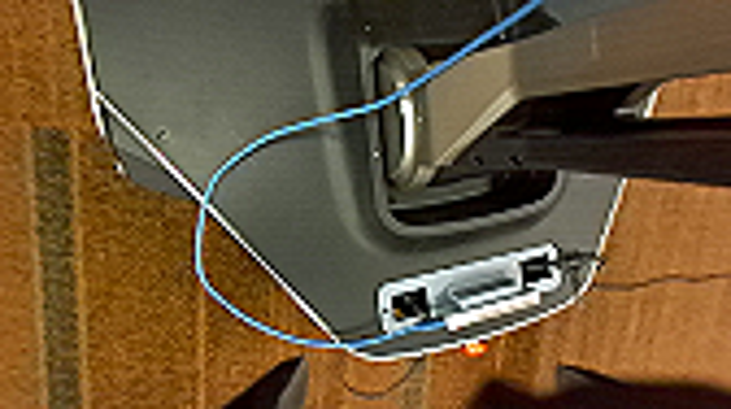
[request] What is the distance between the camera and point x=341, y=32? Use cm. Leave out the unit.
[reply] 35.3
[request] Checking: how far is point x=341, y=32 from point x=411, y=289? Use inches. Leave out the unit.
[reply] 10.1
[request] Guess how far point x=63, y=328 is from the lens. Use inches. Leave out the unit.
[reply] 24.3
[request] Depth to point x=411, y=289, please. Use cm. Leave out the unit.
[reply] 40.5
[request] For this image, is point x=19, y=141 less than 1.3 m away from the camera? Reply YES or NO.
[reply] YES.
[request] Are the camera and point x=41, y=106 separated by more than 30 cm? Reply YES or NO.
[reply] YES.
